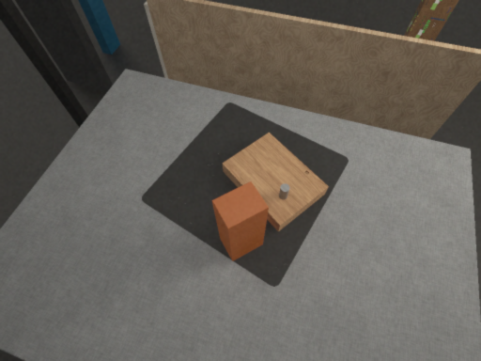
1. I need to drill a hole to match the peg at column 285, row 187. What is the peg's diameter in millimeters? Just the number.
21
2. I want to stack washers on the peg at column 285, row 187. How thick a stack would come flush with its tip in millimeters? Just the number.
41
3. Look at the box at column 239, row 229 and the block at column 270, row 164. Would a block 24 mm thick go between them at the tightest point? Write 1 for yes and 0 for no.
1
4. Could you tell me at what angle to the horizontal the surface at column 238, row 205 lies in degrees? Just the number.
0
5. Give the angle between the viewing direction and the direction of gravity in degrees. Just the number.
30
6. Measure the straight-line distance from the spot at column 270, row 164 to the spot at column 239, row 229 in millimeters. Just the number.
271
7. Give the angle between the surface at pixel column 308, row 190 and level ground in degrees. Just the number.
0
